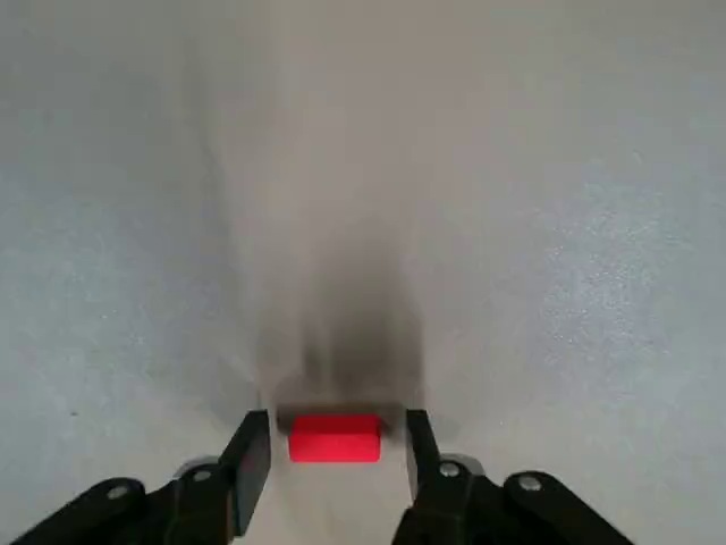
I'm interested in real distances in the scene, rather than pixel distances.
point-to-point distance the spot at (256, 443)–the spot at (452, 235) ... 3.5 inches
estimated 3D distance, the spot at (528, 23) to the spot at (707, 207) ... 3.2 inches
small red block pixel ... (335, 438)
